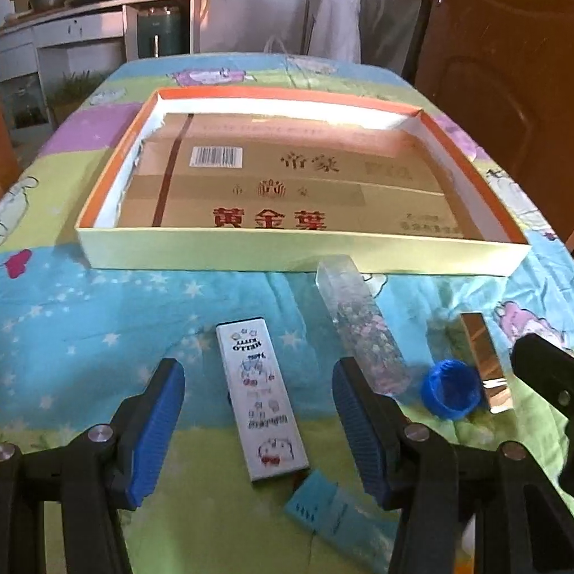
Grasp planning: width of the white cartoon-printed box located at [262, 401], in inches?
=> 1.0
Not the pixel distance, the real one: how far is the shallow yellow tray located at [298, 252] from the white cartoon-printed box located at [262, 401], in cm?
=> 8.4
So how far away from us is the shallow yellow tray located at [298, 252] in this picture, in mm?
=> 189
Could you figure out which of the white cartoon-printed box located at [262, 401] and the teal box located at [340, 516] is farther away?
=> white cartoon-printed box
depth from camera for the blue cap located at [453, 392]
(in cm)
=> 15.1
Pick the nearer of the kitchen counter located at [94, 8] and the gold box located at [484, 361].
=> gold box
